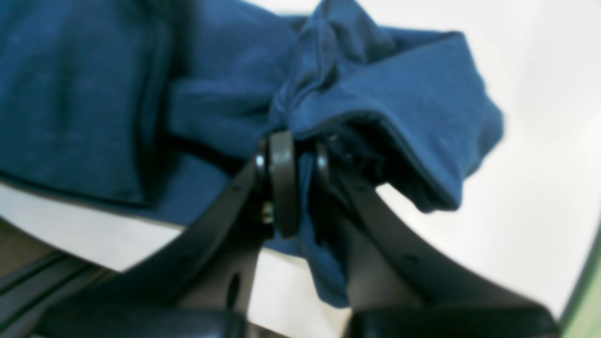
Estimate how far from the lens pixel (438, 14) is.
Pixel (438, 14) sits about 183 millimetres away.
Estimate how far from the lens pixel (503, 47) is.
Pixel (503, 47) sits about 193 millimetres away.
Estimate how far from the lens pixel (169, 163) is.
Pixel (169, 163) sits about 162 millimetres away.
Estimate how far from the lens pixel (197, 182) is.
Pixel (197, 182) sits about 163 millimetres away.
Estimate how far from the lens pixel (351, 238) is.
Pixel (351, 238) sits about 75 millimetres away.
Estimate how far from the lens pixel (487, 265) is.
Pixel (487, 265) sits about 203 millimetres away.
